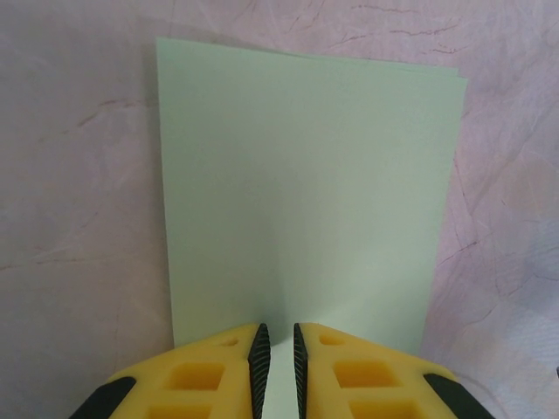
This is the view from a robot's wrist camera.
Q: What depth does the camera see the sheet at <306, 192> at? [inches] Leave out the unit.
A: 3.4
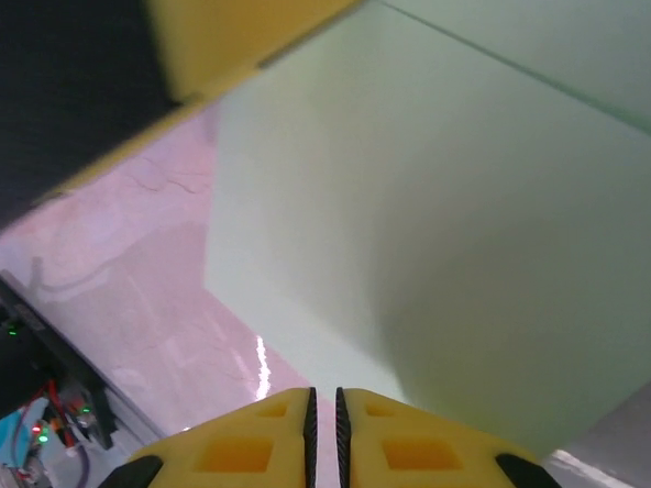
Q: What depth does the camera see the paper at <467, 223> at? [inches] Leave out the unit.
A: 3.0
